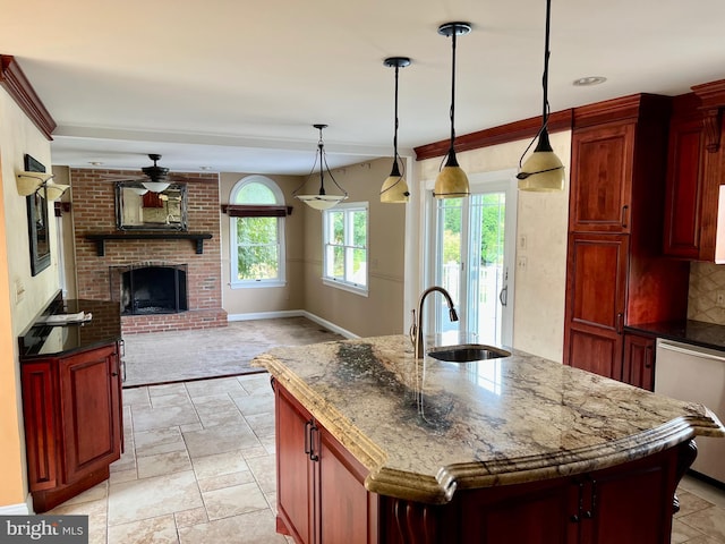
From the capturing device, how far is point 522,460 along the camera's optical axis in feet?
4.71

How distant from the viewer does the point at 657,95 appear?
3.35 metres

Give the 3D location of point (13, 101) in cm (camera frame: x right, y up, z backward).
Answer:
(-202, 98, -298)

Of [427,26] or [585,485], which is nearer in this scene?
[585,485]

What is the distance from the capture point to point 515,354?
2602 millimetres

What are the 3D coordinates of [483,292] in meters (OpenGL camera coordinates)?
(1.12, -0.19, -4.80)

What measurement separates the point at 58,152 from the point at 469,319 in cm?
500

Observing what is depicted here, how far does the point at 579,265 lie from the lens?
3779 mm

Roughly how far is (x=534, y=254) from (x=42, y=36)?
3491mm

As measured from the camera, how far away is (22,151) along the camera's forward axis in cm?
317

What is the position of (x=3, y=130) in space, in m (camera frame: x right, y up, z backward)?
(-1.83, 0.72, -2.64)

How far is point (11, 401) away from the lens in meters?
2.65

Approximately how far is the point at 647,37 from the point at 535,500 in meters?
2.02

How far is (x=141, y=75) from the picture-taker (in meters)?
2.91

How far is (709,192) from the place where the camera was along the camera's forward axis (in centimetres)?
318

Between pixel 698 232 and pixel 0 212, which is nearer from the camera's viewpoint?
pixel 0 212

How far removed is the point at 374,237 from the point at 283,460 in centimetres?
430

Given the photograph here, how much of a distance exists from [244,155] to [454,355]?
4375 mm

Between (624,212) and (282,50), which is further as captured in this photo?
(624,212)

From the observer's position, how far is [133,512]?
2898 millimetres

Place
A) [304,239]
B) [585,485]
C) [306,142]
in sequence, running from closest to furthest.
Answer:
[585,485], [306,142], [304,239]

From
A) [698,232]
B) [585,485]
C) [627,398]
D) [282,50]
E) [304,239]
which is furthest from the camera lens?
[304,239]

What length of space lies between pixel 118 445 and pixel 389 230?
150 inches
